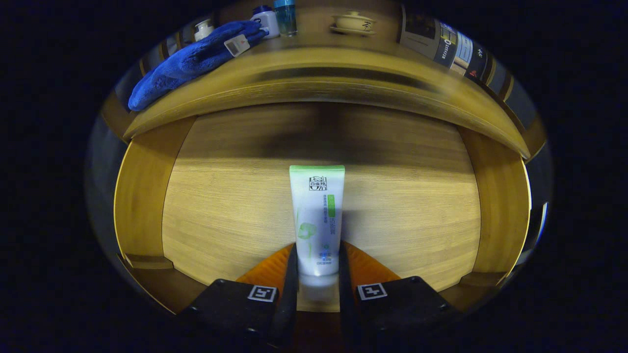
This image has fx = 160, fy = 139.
Query: How far back from the lens is point <396, 255>?
A. 29.0 cm
B. 7.5 cm
C. 14.8 cm
Result: C
Query: What's the spatial distance between point <323, 237> and point <357, 242>?
A. 3.7 cm
B. 5.9 cm
C. 2.4 cm
Result: B
Query: Where along the depth axis is point <324, 239>, counting from the camera?
A. 24.5 cm
B. 11.6 cm
C. 51.5 cm
Result: B
Query: Say whether point <357, 242> is located less than 7 cm from the camera that shot this.
A. No
B. Yes
Result: A
Query: Does point <352, 261> sit beyond the 5 cm mark from the camera?
A. Yes
B. No
Result: A
Query: Tell me the distance from the viewpoint to point <268, 262>.
A. 6.4 cm
B. 10.8 cm
Result: B
